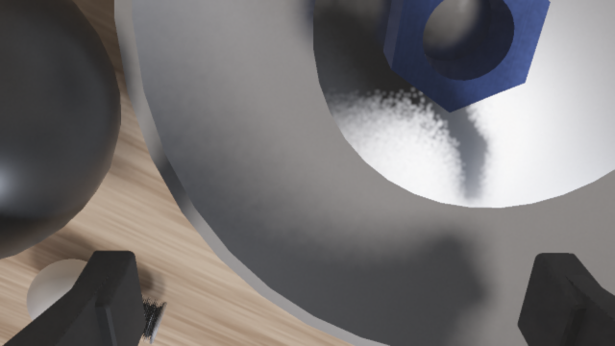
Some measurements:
Operator: Give the two-axis move, ignoring depth, that centers the gripper on the spot at pixel [448, 196]. Measure in centimeters.
Robot: right by 2.9 cm, up by 0.5 cm
Operator: Give the along-axis distance from the fingertip plane to the plate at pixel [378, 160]. Measure in centimeters.
Robot: roughly 2.9 cm
Operator: Could you work out the full three-part move from my fingertips to the nut in centimeters?
Robot: right by 2.8 cm, up by 3.9 cm, forward by 1.8 cm
